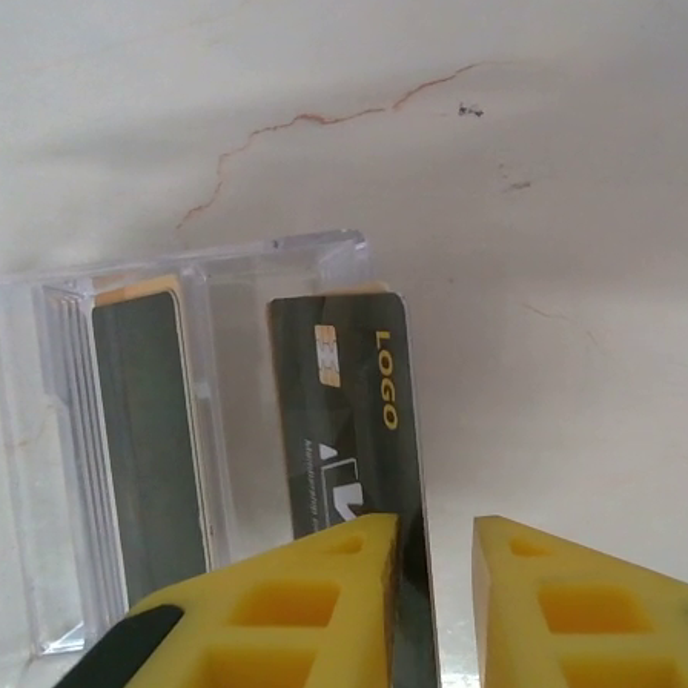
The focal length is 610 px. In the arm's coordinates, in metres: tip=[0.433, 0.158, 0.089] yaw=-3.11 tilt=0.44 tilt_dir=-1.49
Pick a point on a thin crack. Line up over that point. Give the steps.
Thin crack: at (324, 114)
Spot straight below the gripper: (437, 533)
Error right in the image ≈ -0.032 m
Error up in the image ≈ 0.089 m
Image right, in the arm's axes = (cos(yaw), sin(yaw)) = (cos(-3.11), sin(-3.11)) = (-1.000, -0.032)
Image up, in the arm's axes = (-sin(yaw), cos(yaw)) = (0.032, -1.000)
Move = error right · image right + error up · image up = -0.032 · (-1.000, -0.032) + 0.089 · (0.032, -1.000) = (0.035, -0.088) m
Goal = tip + move = (0.433, 0.158) + (0.035, -0.088) = (0.468, 0.070) m
Distance to move = √(0.035² + (-0.088)²) = 0.095 m
Lined up already (within 0.02 m)? 0.095 ≥ 0.02, so no
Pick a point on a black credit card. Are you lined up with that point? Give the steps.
Black credit card: at (344, 418)
Spot straight below the gripper: (437, 533)
Error right in the image ≈ -0.018 m
Error up in the image ≈ 0.016 m
Image right, in the arm's axes = (cos(yaw), sin(yaw)) = (cos(-3.11), sin(-3.11)) = (-1.000, -0.032)
Image up, in the arm's axes = (-sin(yaw), cos(yaw)) = (0.032, -1.000)
Move = error right · image right + error up · image up = -0.018 · (-1.000, -0.032) + 0.016 · (0.032, -1.000) = (0.019, -0.015) m
Goal = tip + move = (0.433, 0.158) + (0.019, -0.015) = (0.452, 0.143) m
Distance to move = √(0.019² + (-0.015)²) = 0.024 m
Lined up (within 0.02 m)? 0.024 ≥ 0.02, so no
